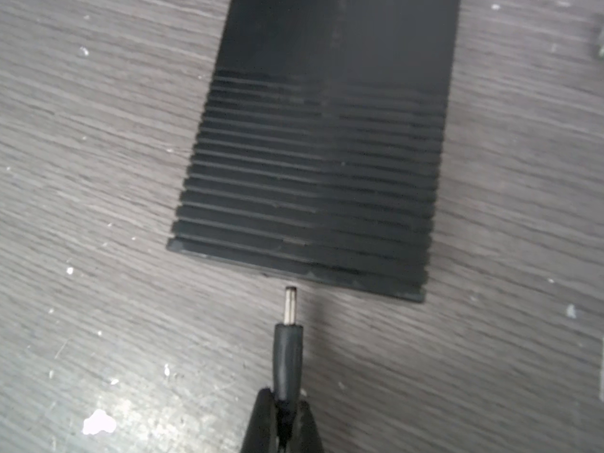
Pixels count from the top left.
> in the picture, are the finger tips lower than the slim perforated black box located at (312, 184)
Yes.
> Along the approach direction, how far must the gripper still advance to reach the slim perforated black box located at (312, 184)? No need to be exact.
About 0.04 m.
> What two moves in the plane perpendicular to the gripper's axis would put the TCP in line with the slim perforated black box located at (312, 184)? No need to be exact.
0.01 m right / 0.05 m up.
